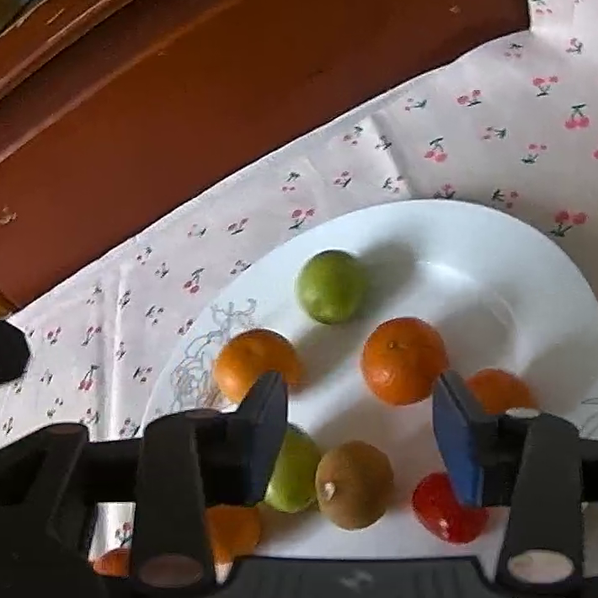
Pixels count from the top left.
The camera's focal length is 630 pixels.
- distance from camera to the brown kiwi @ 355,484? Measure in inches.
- 7.7 in
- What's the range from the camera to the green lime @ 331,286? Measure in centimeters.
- 27.0 cm
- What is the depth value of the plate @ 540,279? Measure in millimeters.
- 236 mm
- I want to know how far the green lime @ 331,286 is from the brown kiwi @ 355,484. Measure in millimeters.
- 96 mm
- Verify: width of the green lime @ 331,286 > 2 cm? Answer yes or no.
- Yes
